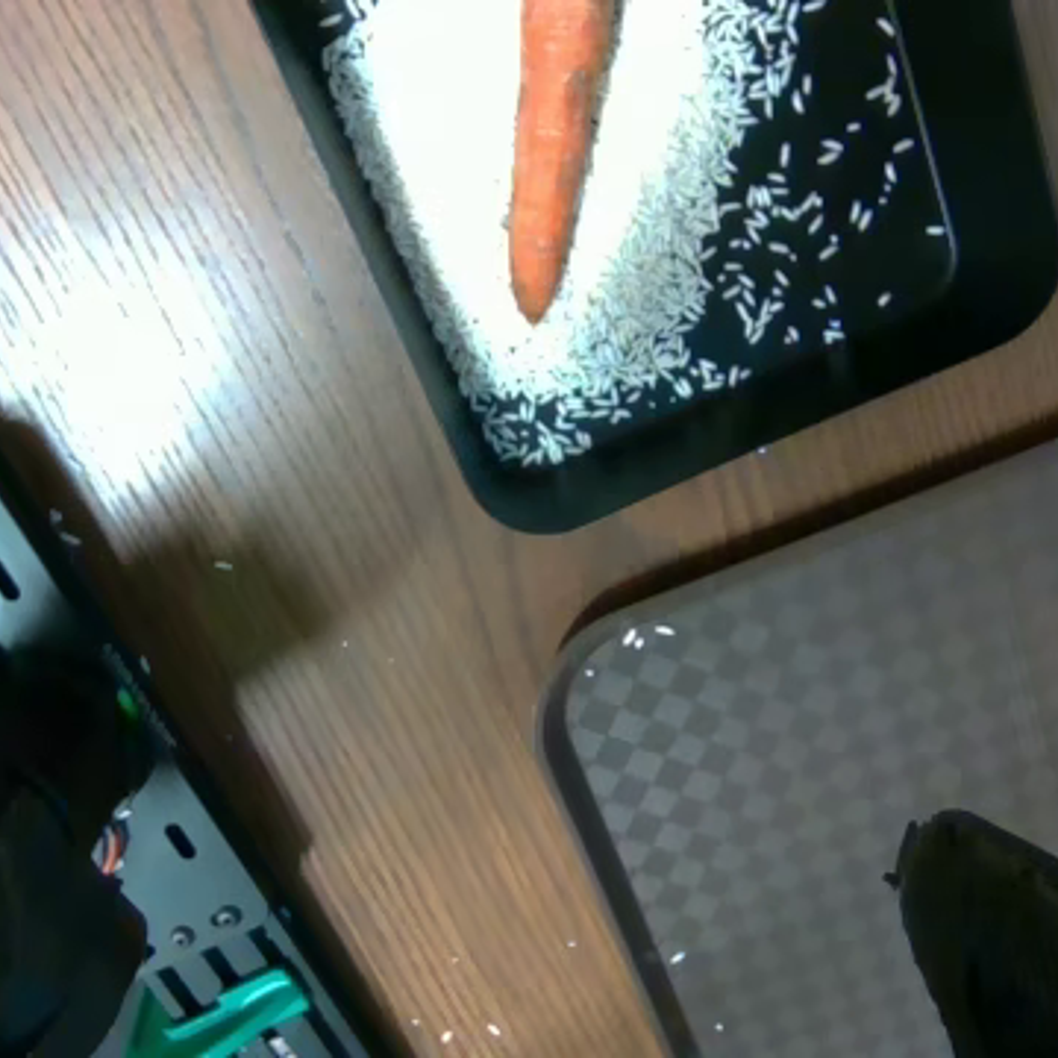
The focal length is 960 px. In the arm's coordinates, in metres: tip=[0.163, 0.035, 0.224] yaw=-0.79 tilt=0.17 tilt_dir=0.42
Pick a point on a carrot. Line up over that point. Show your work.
Carrot: pixel (545, 207)
Going straight down, the gripper lands at: (406, 421)
Offset right in the picture ≈ 0.041 m
Offset up in the picture ≈ 0.069 m
Picture right, in the arm's axes = (cos(yaw), sin(yaw)) = (cos(-0.79), sin(-0.79)) = (0.704, -0.710)
Picture up, in the arm's axes = (-sin(yaw), cos(yaw)) = (0.710, 0.704)
Move = offset right × picture right + offset up × picture up = 0.041 × (0.704, -0.710) + 0.069 × (0.710, 0.704) = (0.078, 0.019) m
Target = tip + move = (0.163, 0.035) + (0.078, 0.019) = (0.241, 0.054) m
Length of the move = √(0.078² + 0.019²) = 0.080 m
Lined up already (within 0.02 m)? 0.080 ≥ 0.02, so no
